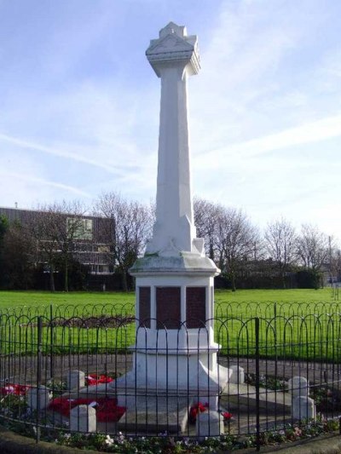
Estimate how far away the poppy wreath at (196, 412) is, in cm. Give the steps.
Edges: (207, 403), (189, 423)
Physical size: about 40.0 cm
Apparent size = sqrt((207 - 189)^2 + (423 - 403)^2) = 27 px
Focal length: about 530 px
Depth = focal length * physical size / apparent size = 530 * 40.0 / 27 = 785.2 cm
